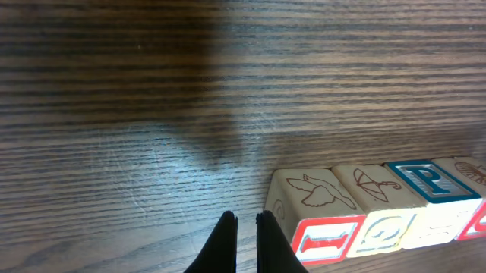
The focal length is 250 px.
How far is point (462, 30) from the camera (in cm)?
9.7
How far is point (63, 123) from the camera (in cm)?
8.4
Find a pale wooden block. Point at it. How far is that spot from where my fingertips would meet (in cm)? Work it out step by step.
Where the fingertips would meet: at (241, 224), depth ≈ 9.5 cm
Pale wooden block: at (314, 208), depth ≈ 9.4 cm
Ahead = object depth - fingertip depth = 9.4 - 9.5 = -0.1 cm
Right of the fingertips ≈ 2.8 cm
Down from the fingertips ≈ -0.7 cm
Distance = sqrt(ahead^2 + right^2 + down^2) = sqrt((-0.1)^2 + 2.8^2 + (-0.7)^2) = 2.9 cm
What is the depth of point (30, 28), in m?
0.069
